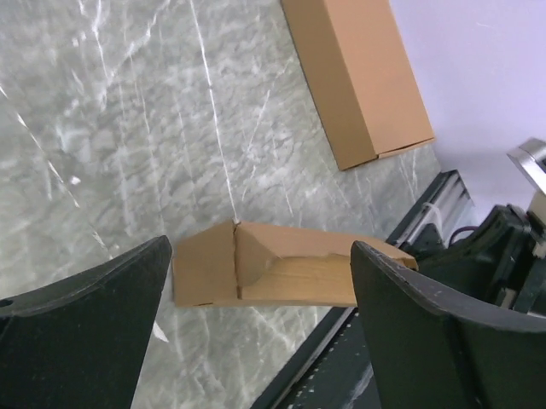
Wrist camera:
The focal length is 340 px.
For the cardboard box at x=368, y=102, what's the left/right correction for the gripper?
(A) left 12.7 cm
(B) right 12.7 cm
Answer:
(B)
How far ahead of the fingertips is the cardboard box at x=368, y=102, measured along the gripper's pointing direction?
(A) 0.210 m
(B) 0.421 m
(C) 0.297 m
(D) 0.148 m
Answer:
(C)
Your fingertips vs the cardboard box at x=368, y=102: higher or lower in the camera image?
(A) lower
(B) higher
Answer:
(A)
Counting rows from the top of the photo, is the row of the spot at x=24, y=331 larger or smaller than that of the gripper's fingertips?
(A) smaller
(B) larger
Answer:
(B)
